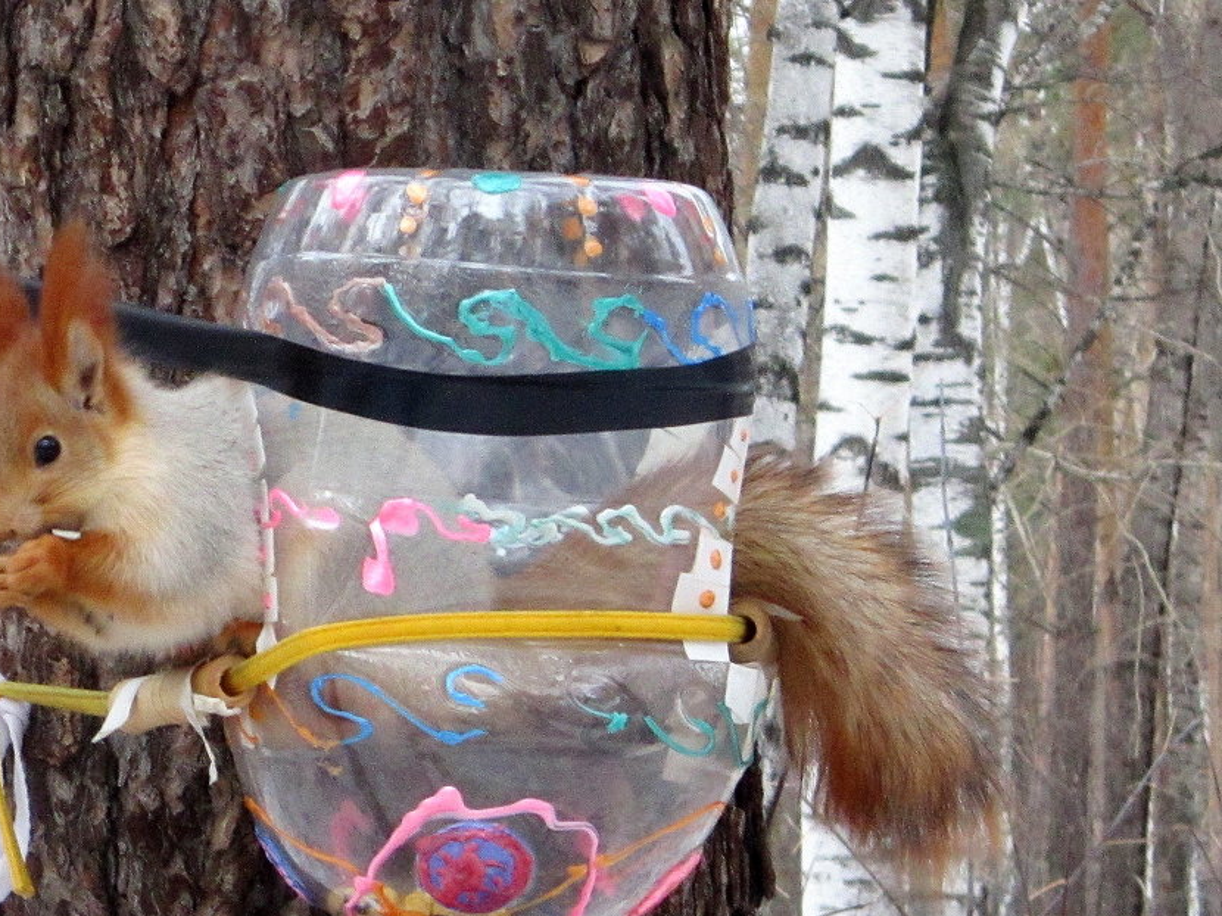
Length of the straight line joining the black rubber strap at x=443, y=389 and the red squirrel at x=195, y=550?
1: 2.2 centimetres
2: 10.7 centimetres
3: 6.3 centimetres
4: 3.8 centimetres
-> 2
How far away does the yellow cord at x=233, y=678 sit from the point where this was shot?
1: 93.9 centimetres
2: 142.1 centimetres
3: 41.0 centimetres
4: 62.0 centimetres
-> 1
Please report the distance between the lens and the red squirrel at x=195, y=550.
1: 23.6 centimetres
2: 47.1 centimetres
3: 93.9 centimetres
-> 3
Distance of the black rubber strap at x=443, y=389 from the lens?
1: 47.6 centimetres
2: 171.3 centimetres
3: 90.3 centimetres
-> 3
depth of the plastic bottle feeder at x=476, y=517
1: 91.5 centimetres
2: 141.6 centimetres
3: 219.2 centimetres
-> 1
